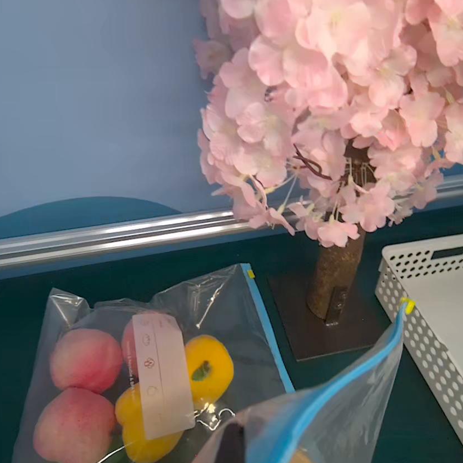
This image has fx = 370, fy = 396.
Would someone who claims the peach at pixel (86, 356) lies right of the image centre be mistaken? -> yes
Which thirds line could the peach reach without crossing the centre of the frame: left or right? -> left
